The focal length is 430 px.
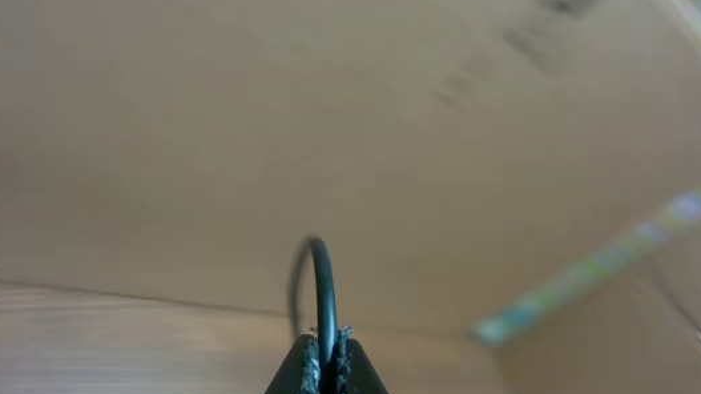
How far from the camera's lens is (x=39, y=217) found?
524 mm

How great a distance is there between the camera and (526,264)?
95.8 centimetres

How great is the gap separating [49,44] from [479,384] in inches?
42.91

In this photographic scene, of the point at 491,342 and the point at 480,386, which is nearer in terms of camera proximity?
the point at 480,386

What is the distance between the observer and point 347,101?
528mm

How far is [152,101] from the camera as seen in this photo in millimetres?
460

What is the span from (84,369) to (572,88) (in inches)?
30.70

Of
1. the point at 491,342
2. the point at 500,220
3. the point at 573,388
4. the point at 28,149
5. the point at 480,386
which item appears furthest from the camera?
the point at 491,342

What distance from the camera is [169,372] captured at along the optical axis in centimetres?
64.0

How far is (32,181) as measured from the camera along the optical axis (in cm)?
48.6

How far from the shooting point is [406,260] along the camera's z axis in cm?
81.5

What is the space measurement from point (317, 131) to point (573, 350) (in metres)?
0.863

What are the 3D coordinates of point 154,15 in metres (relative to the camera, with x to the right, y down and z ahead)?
(-0.184, -0.171, 0.401)

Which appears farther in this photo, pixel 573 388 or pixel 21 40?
pixel 573 388

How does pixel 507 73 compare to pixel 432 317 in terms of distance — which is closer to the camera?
pixel 507 73

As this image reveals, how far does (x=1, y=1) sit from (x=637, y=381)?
1.188 m

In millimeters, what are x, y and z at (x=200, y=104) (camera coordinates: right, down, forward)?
(-168, -103, 478)

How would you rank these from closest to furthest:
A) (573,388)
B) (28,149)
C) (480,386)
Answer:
(28,149)
(573,388)
(480,386)

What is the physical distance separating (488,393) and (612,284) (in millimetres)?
390

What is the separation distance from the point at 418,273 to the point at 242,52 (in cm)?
56.9

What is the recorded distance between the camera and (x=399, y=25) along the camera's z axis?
1.562ft

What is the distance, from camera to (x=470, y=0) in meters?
0.478

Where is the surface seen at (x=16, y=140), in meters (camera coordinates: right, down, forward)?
(-0.358, -0.061, 0.447)
